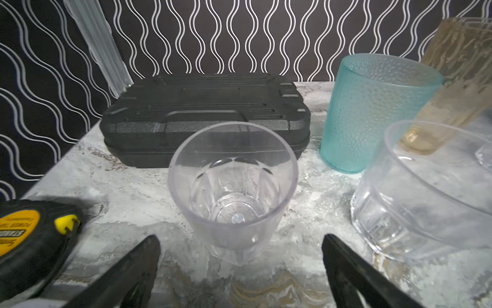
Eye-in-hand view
### How far are the tips of the gripper jaws from the black case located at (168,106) in centimeters? Answer in a sentence.
That's about 16.9 cm.

### Which way is the teal tumbler from the fingertips, left or right, and how far in centimeters? Tell me briefly.
Around 11.5 cm right.

### remaining fingertip advance to the teal tumbler in centimeters? Tell me briefly.
Estimated 8.1 cm.

### If I want the jaws centered on the teal tumbler vertically in the wrist view, how far up or down do I go in centimeters? Tell me briefly.
Should be 6.5 cm up.

